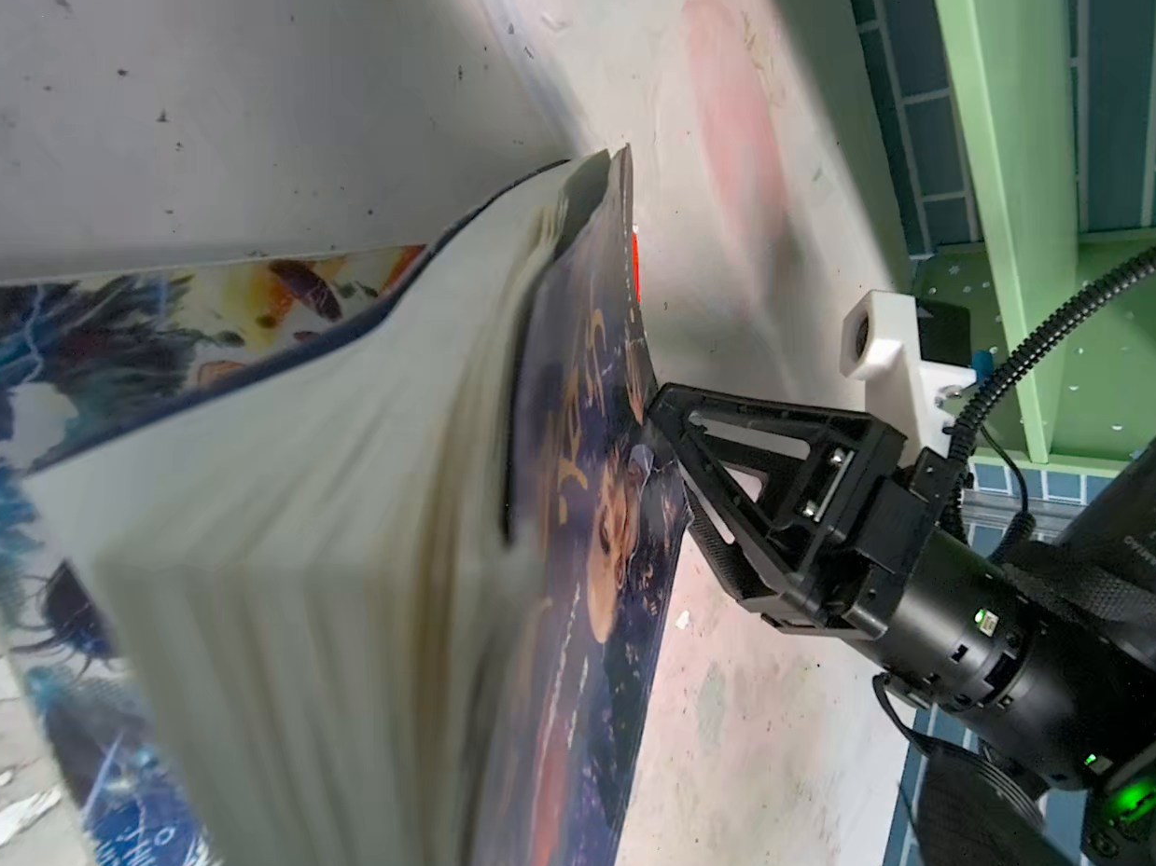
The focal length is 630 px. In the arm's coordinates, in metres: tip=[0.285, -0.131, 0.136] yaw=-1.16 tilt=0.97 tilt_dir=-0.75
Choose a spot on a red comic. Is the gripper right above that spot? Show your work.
Red comic: pixel (10, 360)
Where the gripper would land: (269, 580)
Gap right in the image ≈ -0.047 m
Gap up in the image ≈ 0.058 m
Image right, in the arm's axes = (cos(yaw), sin(yaw)) = (cos(-1.16), sin(-1.16)) = (0.399, -0.917)
Image up, in the arm's axes = (-sin(yaw), cos(yaw)) = (0.917, 0.399)
Move = gap right × image right + gap up × image up = -0.047 × (0.399, -0.917) + 0.058 × (0.917, 0.399) = (0.034, 0.066) m
New position = tip + move = (0.285, -0.131) + (0.034, 0.066) = (0.319, -0.065) m
Distance to move = √(0.034² + 0.066²) = 0.074 m
Lined up (within 0.02 m)? 0.074 ≥ 0.02, so no
